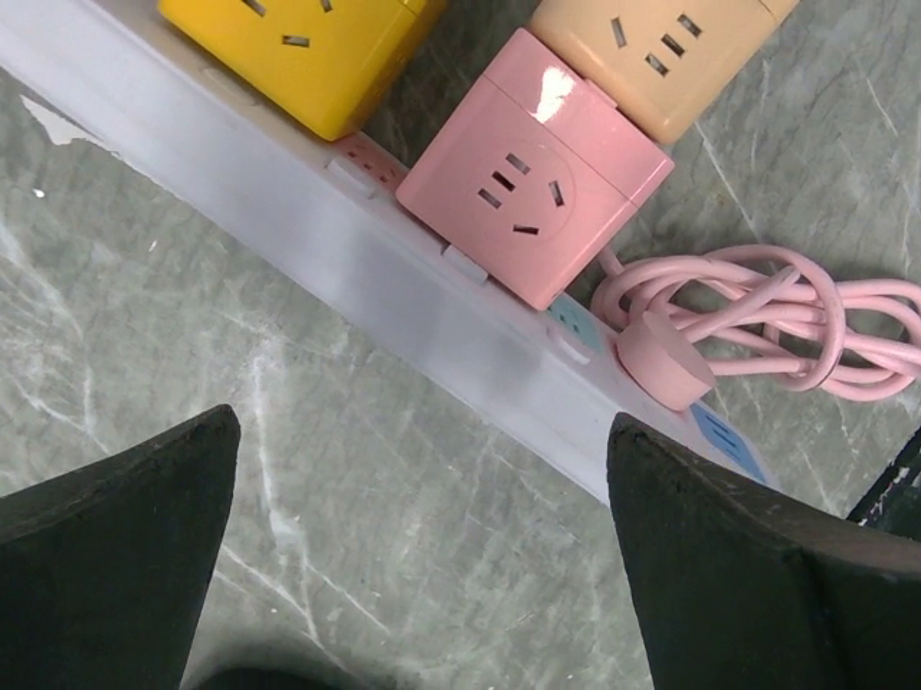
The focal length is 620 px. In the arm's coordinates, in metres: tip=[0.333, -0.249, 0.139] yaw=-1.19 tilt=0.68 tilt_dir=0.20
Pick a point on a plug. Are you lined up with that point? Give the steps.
Plug: at (662, 51)
Where the gripper would land if lowered vertically: (410, 381)
Offset right in the picture ~ 0.071 m
Offset up in the picture ~ 0.093 m
Picture right, in the arm's axes = (cos(yaw), sin(yaw)) = (cos(-1.19), sin(-1.19)) = (0.372, -0.928)
Picture up, in the arm's axes = (-sin(yaw), cos(yaw)) = (0.928, 0.372)
Move = offset right * picture right + offset up * picture up = 0.071 * (0.372, -0.928) + 0.093 * (0.928, 0.372) = (0.113, -0.031) m
Target = tip + move = (0.333, -0.249) + (0.113, -0.031) = (0.446, -0.280) m
Length of the move = sqrt(0.113**2 + (-0.031)**2) = 0.117 m
Lined up (within 0.02 m)? 0.117 >= 0.02, so no
